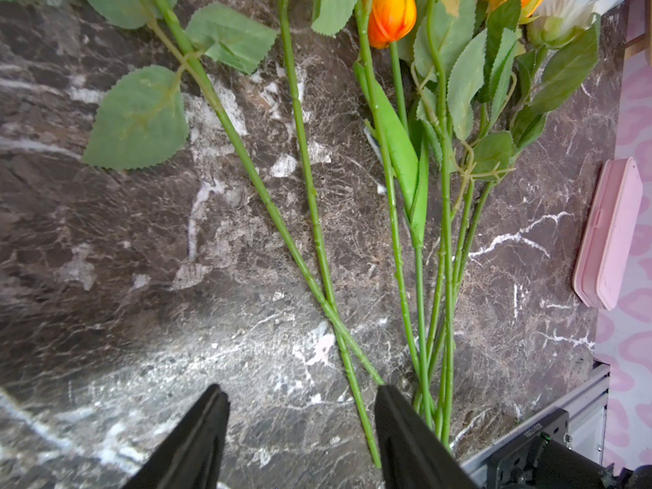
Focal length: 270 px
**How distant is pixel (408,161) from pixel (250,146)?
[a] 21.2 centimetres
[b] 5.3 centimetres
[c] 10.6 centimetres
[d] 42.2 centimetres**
c

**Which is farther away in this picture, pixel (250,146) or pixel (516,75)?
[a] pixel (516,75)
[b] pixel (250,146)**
a

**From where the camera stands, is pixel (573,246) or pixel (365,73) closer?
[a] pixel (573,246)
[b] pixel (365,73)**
b

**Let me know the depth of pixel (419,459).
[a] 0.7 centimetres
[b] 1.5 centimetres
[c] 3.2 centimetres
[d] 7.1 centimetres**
d

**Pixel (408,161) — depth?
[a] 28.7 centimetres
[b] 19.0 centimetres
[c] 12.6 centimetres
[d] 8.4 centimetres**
b

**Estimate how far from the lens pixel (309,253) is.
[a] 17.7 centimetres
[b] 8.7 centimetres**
a

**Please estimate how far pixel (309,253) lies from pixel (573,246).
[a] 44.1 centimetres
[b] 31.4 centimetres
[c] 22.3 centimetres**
a

